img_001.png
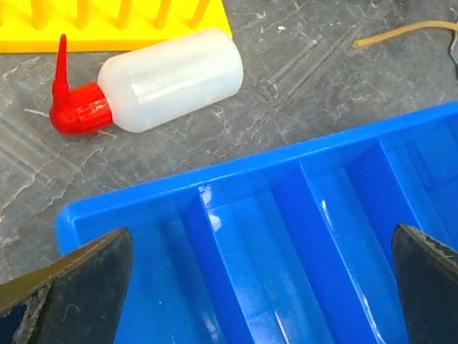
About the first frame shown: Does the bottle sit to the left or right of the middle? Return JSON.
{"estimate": "left"}
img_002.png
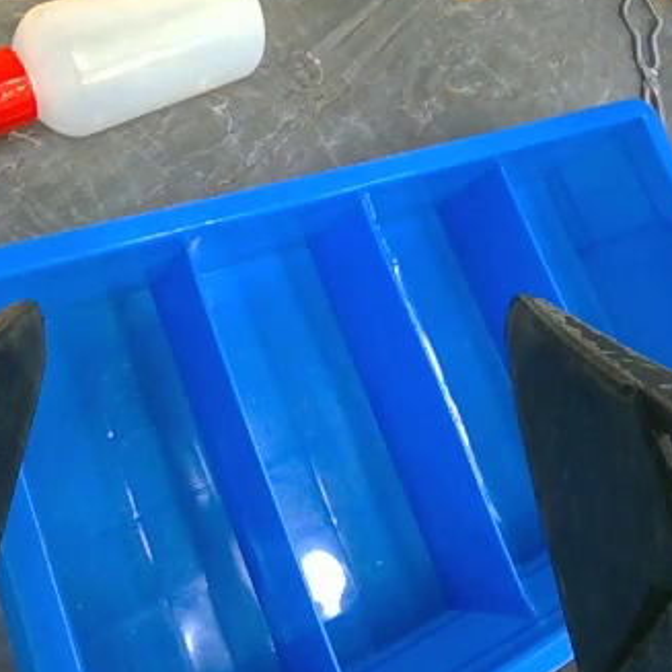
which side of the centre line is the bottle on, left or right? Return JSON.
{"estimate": "left"}
